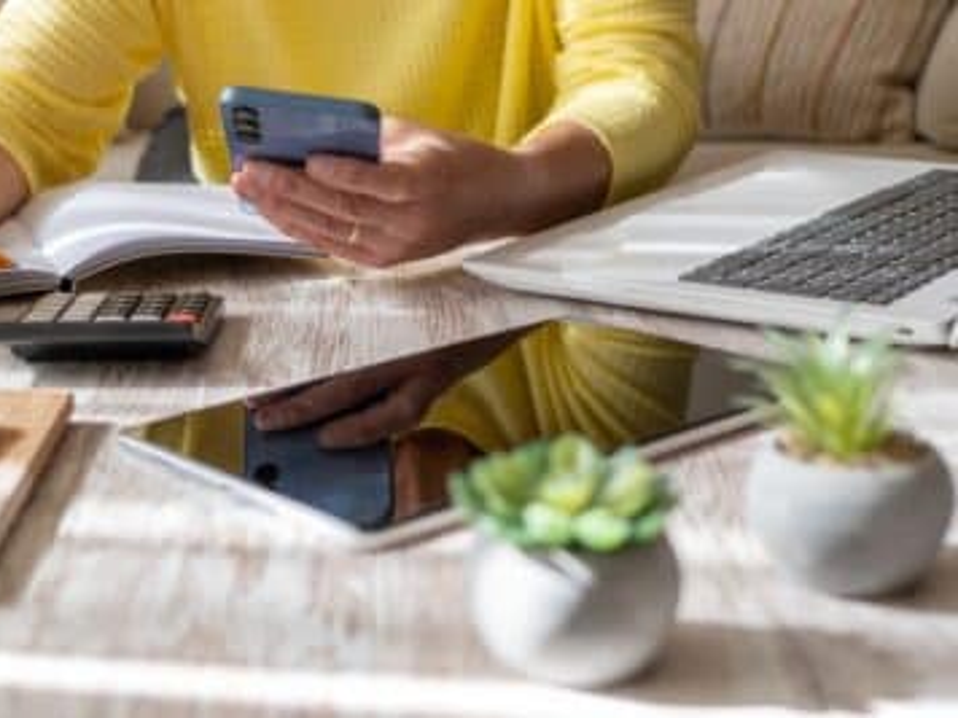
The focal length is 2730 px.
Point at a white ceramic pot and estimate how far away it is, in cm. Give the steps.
Pixel: (574, 611)
Endpoints: (472, 609), (674, 611)
Apparent size = √((674 - 472)² + (611 - 609)²) = 202 px
True size ≈ 8.0 cm
Depth = focal length · true size / apparent size = 2730 · 8.0 / 202 = 108.1 cm
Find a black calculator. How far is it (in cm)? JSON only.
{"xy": [111, 326], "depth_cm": 146.5}
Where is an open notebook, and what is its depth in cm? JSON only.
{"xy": [79, 243], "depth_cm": 164.5}
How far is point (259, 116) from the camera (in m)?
1.526
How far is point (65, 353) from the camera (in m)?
1.470
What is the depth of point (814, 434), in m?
1.135
